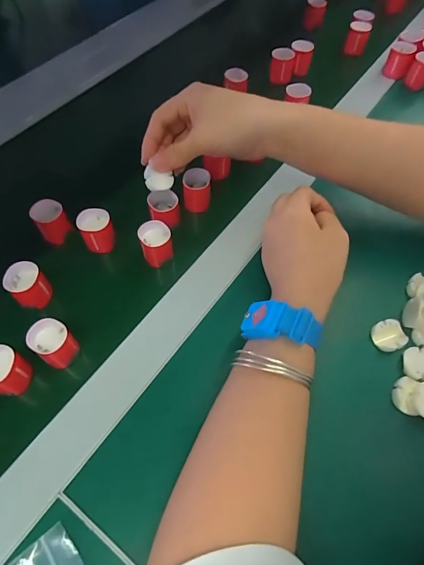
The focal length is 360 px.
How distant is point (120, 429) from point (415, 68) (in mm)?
545

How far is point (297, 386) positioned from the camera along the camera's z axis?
244 millimetres

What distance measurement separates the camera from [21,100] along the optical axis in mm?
487

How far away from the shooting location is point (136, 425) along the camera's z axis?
0.889 ft

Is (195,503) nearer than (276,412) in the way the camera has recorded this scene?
Yes

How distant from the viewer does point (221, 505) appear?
198mm

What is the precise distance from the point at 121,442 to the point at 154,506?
0.048 meters

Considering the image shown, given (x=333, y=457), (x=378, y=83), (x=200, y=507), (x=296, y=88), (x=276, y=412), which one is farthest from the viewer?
(x=378, y=83)

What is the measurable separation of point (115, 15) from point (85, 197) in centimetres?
74.7

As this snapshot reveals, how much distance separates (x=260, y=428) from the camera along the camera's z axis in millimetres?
227

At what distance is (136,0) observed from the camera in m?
1.059

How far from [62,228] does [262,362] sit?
0.239 m

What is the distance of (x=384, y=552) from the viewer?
9.11 inches

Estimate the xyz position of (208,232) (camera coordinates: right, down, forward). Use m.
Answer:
(-0.004, -0.055, 0.399)

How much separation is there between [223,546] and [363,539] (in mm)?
111

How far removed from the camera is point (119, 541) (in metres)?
0.238

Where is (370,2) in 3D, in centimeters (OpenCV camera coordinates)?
(27.6, -48.7, 62.3)

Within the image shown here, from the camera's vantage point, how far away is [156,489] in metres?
0.247

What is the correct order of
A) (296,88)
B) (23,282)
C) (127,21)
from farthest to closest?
(127,21)
(296,88)
(23,282)

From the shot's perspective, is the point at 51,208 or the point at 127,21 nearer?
the point at 51,208

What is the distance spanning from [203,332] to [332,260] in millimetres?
120

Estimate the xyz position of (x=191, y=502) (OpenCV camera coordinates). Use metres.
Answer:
(-0.011, 0.122, 0.204)

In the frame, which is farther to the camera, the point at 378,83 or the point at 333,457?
the point at 378,83
